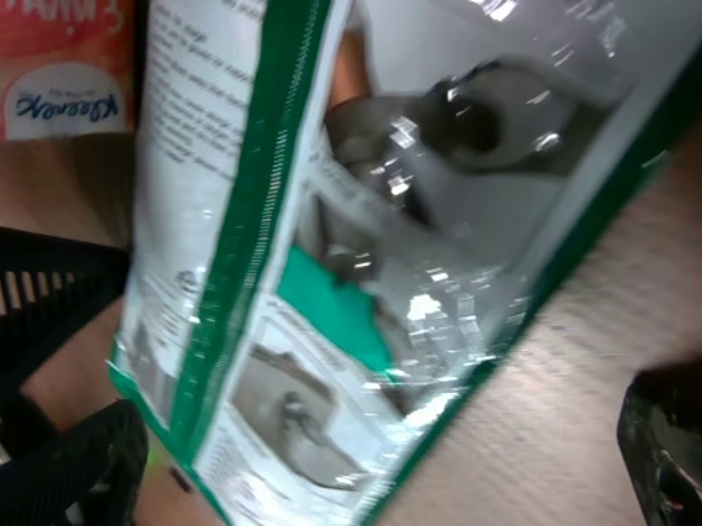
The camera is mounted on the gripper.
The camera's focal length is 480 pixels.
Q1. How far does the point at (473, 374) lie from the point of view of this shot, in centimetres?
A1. 10.8 cm

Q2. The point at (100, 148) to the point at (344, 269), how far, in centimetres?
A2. 13.7 cm

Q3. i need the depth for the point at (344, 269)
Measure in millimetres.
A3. 114 mm

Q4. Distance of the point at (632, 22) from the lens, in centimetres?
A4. 7.4 cm

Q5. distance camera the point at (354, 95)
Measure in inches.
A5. 3.9 in

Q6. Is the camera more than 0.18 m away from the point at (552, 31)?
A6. no

